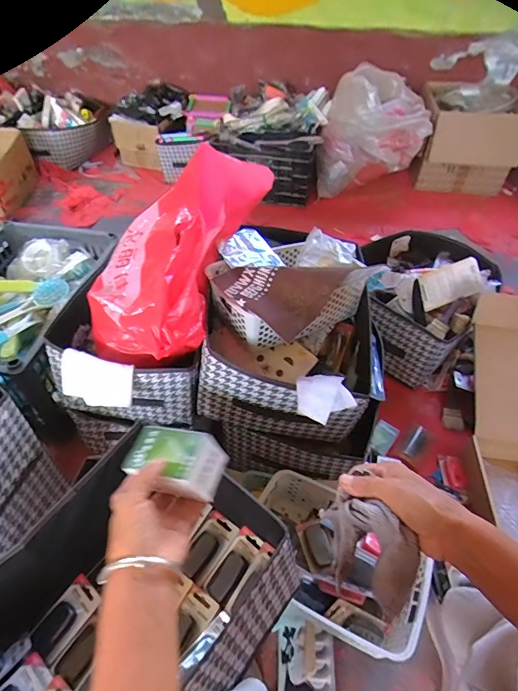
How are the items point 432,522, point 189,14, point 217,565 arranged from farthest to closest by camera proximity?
1. point 189,14
2. point 217,565
3. point 432,522

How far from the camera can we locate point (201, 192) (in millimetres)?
666

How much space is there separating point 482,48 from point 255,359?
4.751 ft

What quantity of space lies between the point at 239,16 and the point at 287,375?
1.647m

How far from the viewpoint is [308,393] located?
599 millimetres

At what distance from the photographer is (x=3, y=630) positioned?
634 millimetres

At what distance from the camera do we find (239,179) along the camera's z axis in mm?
665

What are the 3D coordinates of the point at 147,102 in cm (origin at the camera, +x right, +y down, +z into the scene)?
(-49.0, -106.7, 175.7)

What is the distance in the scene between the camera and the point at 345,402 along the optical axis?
0.600 meters

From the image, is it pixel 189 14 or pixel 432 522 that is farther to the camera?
pixel 189 14

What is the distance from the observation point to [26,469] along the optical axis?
27.62 inches

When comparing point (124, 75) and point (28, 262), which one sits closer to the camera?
point (28, 262)

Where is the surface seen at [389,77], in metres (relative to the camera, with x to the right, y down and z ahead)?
(0.460, -0.943, 1.411)

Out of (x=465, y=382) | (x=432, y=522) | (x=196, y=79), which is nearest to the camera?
(x=432, y=522)

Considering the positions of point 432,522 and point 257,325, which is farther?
point 257,325

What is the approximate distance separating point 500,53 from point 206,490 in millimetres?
1765

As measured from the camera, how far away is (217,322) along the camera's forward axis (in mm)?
785

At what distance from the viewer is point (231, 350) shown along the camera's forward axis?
77.5 cm

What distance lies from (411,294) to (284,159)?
809 millimetres

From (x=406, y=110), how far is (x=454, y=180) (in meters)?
0.323

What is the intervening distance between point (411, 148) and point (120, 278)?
1205 millimetres

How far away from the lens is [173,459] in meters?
0.382

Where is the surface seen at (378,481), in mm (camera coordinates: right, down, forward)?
(112, 128, 376)
